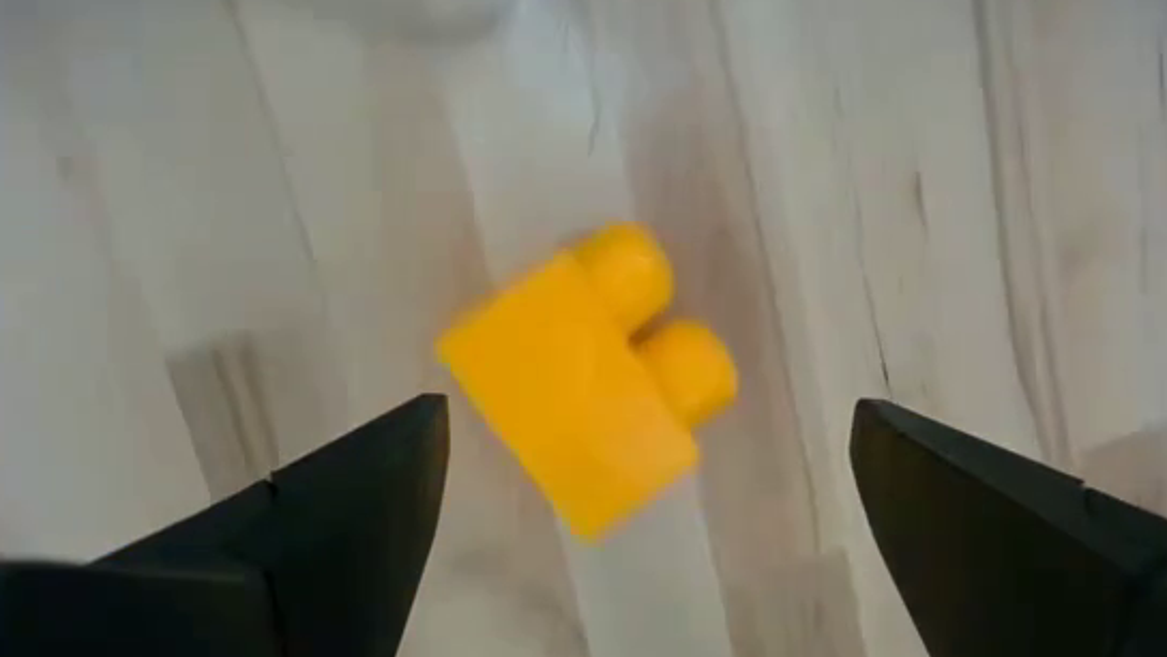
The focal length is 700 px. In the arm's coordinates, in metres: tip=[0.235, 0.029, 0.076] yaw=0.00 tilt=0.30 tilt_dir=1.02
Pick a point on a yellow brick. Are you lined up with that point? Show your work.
Yellow brick: pixel (584, 393)
Going straight down, the gripper lands at: (593, 360)
Offset right in the picture ~ -0.002 m
Offset up in the picture ~ -0.008 m
Picture right, in the arm's axes = (cos(yaw), sin(yaw)) = (cos(0.00), sin(0.00)) = (1.000, 0.000)
Picture up, in the arm's axes = (-sin(yaw), cos(yaw)) = (0.000, 1.000)
Move = offset right * picture right + offset up * picture up = -0.002 * (1.000, 0.000) + (-0.008) * (0.000, 1.000) = (-0.002, -0.008) m
Goal = tip + move = (0.235, 0.029) + (-0.002, -0.008) = (0.233, 0.021) m
Distance to move = sqrt((-0.002)**2 + (-0.008)**2) = 0.008 m
Lined up (within 0.02 m)? 0.008 < 0.02, so yes
